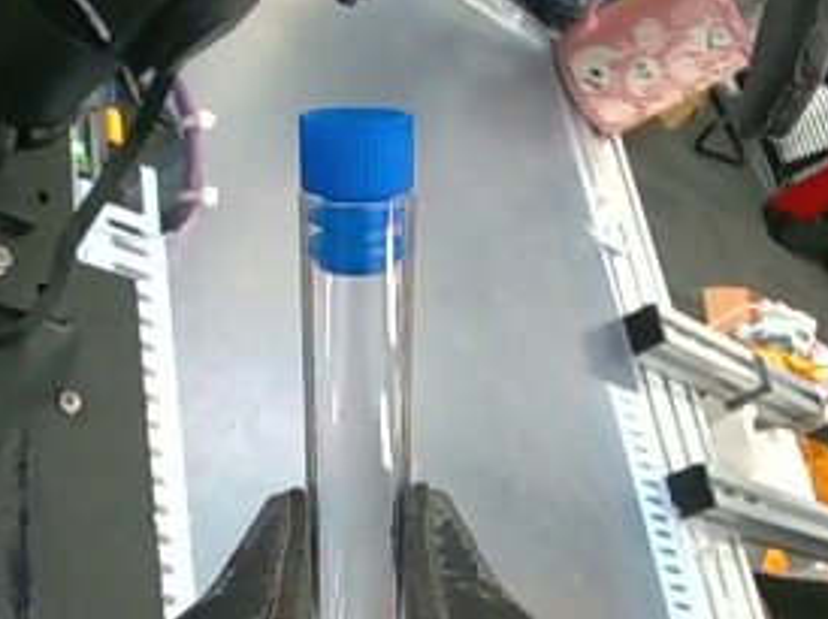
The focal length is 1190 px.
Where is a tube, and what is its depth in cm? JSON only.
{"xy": [361, 152], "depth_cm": 12.2}
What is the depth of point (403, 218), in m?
0.129
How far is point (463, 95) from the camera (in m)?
0.744
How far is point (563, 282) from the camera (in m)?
0.740
